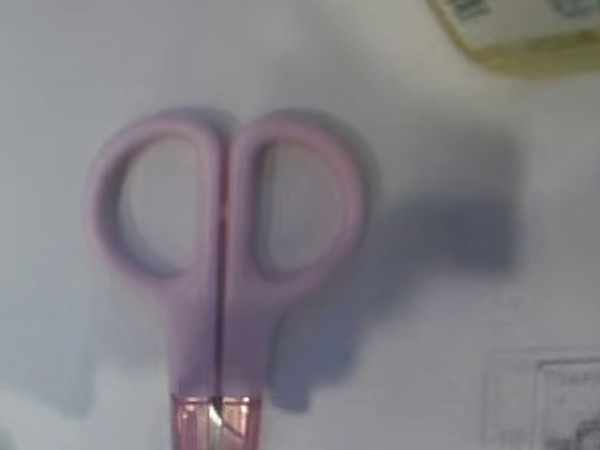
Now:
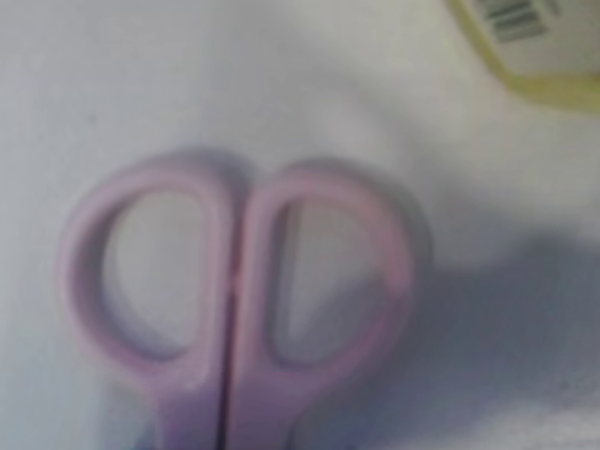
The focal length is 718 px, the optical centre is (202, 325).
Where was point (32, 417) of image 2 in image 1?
[87, 322]
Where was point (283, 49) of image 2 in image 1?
[294, 26]
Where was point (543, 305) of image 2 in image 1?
[497, 236]
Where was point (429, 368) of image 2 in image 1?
[406, 287]
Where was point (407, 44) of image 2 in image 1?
[391, 24]
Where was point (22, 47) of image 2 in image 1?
[90, 21]
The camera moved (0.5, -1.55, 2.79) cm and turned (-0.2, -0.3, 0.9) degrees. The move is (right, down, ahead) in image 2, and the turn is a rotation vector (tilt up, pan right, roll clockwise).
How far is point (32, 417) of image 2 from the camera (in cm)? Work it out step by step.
Same point in image 1: (87, 322)
Lens distortion: small
Without the rotation = (87, 322) rotated by (0.2, 0.3, -0.9) degrees = (91, 321)
Parallax in y = 321 − 417 = -96 px
Pixels from centre = 321 − 325 = -4 px
Depth = (focal length × move down − pixels from centre × move ahead) ÷ parallax = (718 × (-1.55) − (-4) × 2.79) ÷ (-96) = (-1112.9 − (-11.16)) ÷ (-96) = -1101.74 ÷ (-96) = 11.5 cm
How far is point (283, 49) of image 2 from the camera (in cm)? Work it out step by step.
Same point in image 1: (294, 26)
Lens distortion: small
Without the rotation = (294, 26) rotated by (0.2, 0.3, -0.9) degrees = (293, 21)
Parallax in y = 21 − 49 = -28 px
Pixels from centre = 21 − 325 = -304 px
Depth = (focal length × move down − pixels from centre × move ahead) ÷ parallax = (718 × (-1.55) − (-304) × 2.79) ÷ (-28) = (-1112.9 − (-848.16)) ÷ (-28) = -264.74 ÷ (-28) = 9.5 cm
